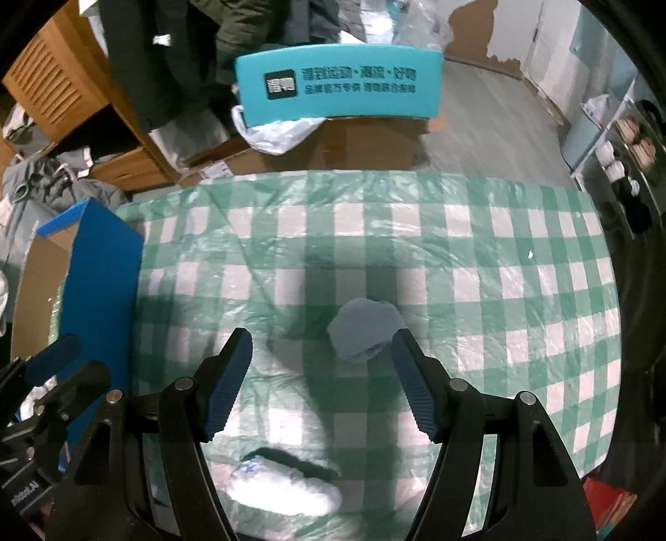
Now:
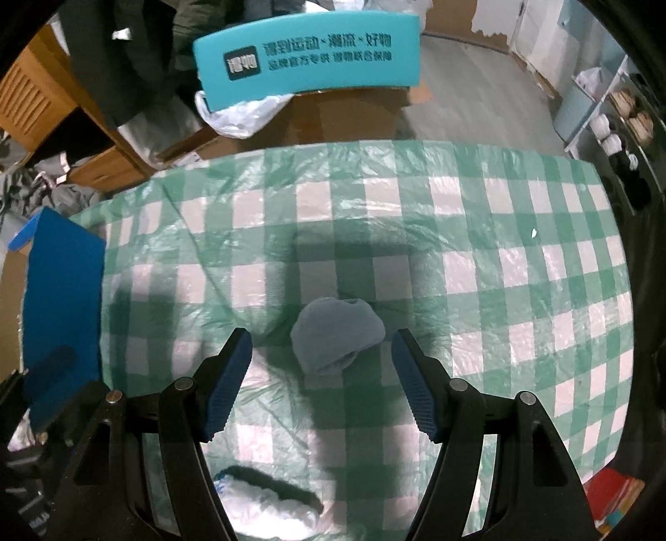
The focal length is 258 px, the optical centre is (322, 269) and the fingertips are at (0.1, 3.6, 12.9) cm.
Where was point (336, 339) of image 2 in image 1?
[369, 332]
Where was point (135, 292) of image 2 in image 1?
[180, 286]
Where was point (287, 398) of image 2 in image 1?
[318, 385]
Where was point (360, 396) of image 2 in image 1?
[381, 384]
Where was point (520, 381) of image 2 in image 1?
[516, 380]
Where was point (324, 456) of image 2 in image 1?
[347, 438]
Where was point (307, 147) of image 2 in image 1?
[345, 172]
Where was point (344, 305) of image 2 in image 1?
[376, 305]
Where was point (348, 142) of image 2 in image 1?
[379, 171]
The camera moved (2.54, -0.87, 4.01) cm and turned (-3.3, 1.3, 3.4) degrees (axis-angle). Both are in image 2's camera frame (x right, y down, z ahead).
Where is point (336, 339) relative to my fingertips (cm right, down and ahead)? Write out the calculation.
Same point in image 1: (369, 332)
Lens distortion: small
Corrected for the turn = (369, 332) rotated by (3.3, -1.3, -3.4) degrees = (366, 314)
Shift in x = 366 - 336 = 30 px
Pixels from centre = 366 - 322 = 44 px
Depth = (focal length * move right - pixels from centre * move ahead) / shift = (258 * 2.54 - 44 * 4.01) / 30 = (655.32 - 176.44) / 30 = 478.88 / 30 = 16.0 cm
Right of the camera ≈ 0.9 cm
Down from the camera ≈ 4.5 cm
Offset = (right, down, depth) - fingertips = (0.9, 4.5, 16.0) - (0.1, 3.6, 12.9) = (0.8, 0.9, 3.1) cm
Would the fingertips close on that exact spot? no
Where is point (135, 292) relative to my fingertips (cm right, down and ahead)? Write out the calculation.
Same point in image 1: (180, 286)
Lens distortion: too large to triangulate
Estimated depth ≈ 19.7 cm
Right of the camera ≈ -17.7 cm
Down from the camera ≈ 2.2 cm
Offset = (right, down, depth) - fingertips = (-17.7, 2.2, 19.7) - (0.1, 3.6, 12.9) = (-17.8, -1.4, 6.8) cm
Would the fingertips close on that exact spot? no
